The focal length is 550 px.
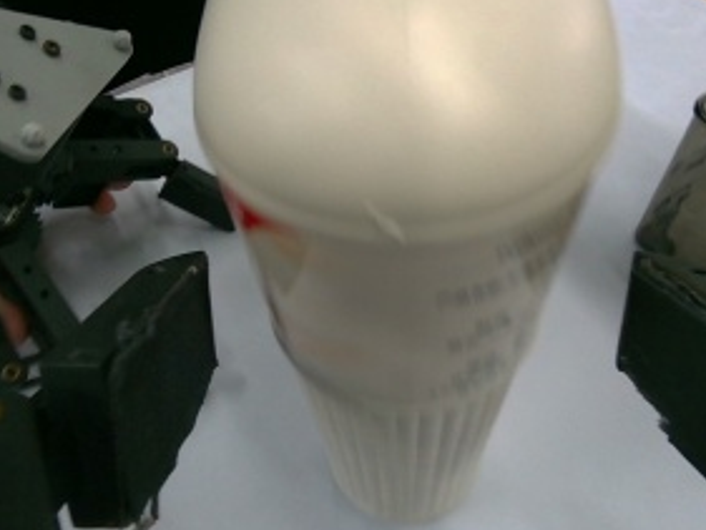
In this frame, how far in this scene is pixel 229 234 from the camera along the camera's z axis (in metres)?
0.275

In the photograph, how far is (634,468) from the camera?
0.641 ft

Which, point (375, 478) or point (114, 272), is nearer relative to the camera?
point (375, 478)

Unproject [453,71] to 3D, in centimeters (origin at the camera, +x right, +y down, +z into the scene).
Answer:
(1.3, -2.5, 7.0)

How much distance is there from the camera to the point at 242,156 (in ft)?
0.255

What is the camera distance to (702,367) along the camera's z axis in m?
0.075

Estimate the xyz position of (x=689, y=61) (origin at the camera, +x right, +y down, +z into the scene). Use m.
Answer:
(0.207, -0.125, 0.324)

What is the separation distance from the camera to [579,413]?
0.208 metres

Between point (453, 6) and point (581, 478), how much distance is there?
7.12 inches

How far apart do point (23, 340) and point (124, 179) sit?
78 mm

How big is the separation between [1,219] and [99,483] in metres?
0.154

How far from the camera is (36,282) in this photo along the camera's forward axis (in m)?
0.193

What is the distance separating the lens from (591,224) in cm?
25.9

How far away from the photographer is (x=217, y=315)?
249 millimetres

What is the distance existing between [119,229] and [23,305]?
96 millimetres

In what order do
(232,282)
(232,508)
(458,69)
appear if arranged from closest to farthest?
1. (458,69)
2. (232,508)
3. (232,282)

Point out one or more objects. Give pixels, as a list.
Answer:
- cream bottle (408,187)

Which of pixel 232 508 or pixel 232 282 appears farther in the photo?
pixel 232 282
